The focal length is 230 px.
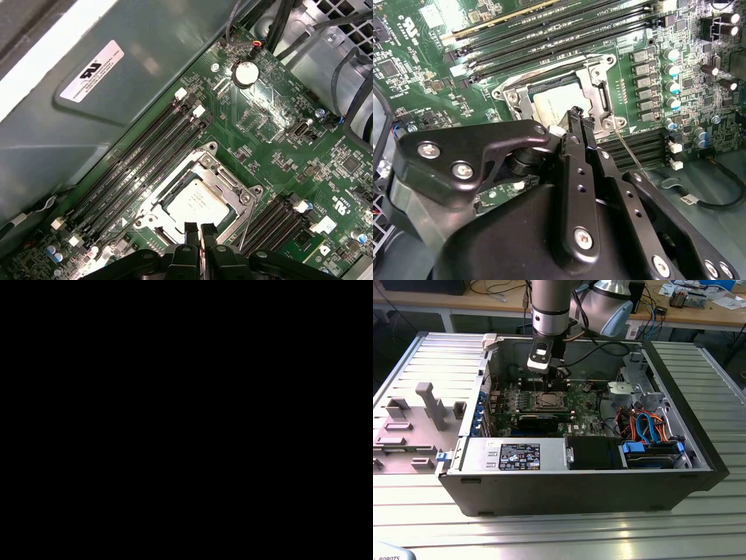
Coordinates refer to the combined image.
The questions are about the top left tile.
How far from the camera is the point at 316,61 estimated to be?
216 mm

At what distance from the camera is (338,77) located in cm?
21.5

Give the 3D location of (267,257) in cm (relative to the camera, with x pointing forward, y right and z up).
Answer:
(9.9, 3.5, -4.9)

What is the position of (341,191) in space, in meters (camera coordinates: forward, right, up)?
(0.202, 0.137, -0.043)

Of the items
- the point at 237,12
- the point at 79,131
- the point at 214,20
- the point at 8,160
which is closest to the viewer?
the point at 8,160

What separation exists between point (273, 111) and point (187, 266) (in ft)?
0.508

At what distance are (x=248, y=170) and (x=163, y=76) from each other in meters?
0.106

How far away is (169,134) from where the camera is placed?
0.660ft

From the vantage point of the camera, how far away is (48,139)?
107mm

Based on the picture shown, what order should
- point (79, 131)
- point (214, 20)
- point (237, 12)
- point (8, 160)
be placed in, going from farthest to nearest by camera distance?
point (237, 12) → point (214, 20) → point (79, 131) → point (8, 160)

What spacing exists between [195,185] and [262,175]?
2.37 inches

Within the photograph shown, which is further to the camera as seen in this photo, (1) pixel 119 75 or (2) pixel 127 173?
(2) pixel 127 173

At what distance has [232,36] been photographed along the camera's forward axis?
0.202m

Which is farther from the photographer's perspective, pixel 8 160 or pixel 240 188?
pixel 240 188

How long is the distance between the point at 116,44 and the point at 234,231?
0.176m

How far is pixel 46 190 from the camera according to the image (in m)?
0.166

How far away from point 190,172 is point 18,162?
0.127m

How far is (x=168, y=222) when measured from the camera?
197 millimetres

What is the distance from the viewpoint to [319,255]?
20.2cm

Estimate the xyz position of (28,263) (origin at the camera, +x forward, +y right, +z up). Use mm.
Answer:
(204, -141, -107)

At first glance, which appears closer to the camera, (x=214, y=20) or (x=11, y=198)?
(x=11, y=198)

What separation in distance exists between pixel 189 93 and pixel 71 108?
0.118 metres

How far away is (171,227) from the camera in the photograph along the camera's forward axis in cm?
19.7
